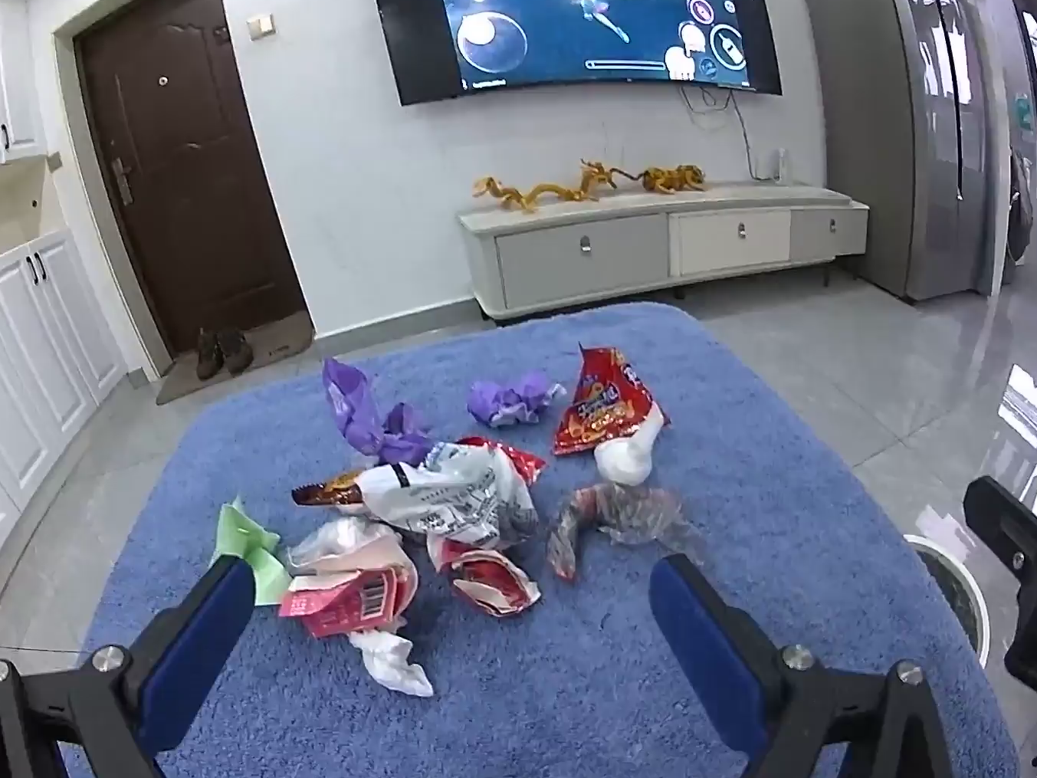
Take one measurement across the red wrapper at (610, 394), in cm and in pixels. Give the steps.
True size ≈ 6.7 cm
Opposite edges: (595, 446), (623, 355)
Size in pixels = sqrt((623 - 595)^2 + (446 - 355)^2) = 95 px
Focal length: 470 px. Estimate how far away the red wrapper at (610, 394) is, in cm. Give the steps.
Depth = focal length * true size / size in pixels = 470 * 6.7 / 95 = 33.1 cm
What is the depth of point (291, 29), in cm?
105.5
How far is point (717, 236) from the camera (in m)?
1.36
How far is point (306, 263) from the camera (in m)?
1.52
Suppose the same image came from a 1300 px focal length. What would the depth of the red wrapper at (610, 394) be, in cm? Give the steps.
Depth = focal length * true size / size in pixels = 1300 * 6.7 / 95 = 91.7 cm
